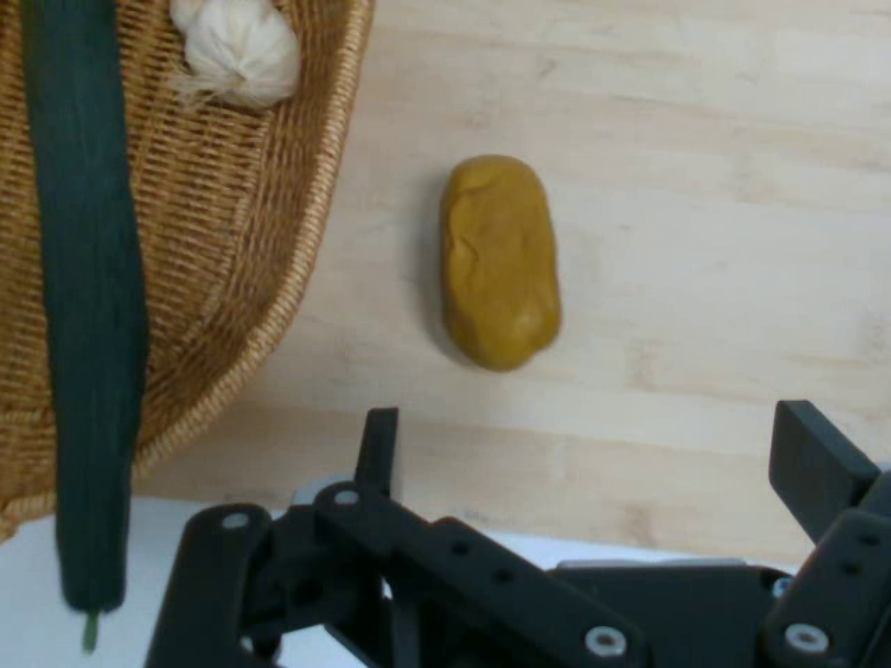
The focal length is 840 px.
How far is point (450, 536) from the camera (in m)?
0.119
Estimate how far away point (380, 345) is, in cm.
38.3
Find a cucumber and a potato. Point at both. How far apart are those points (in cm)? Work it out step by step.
Cucumber: at (88, 308), depth ≈ 30.6 cm
Potato: at (501, 262), depth ≈ 34.5 cm
Offset across the image ≈ 15.3 cm
Depth offset = 34.5 − 30.6 = 3.9 cm
Total distance = √(offset across the image² + depth offset²) = √(15.3² + 3.9²) = 15.8 cm
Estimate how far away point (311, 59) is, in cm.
39.9
